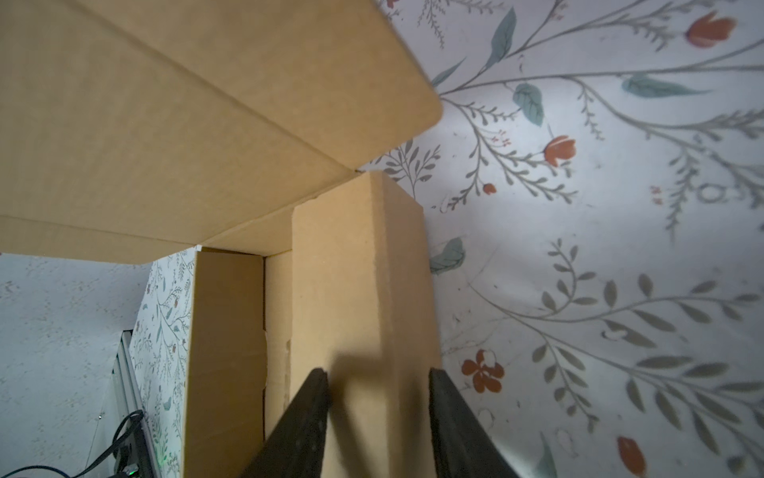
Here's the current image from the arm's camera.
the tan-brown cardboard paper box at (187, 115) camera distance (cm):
6.3
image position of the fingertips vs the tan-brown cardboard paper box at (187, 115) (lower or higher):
lower
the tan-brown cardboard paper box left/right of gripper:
left
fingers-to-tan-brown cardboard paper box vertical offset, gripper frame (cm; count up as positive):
+8.3
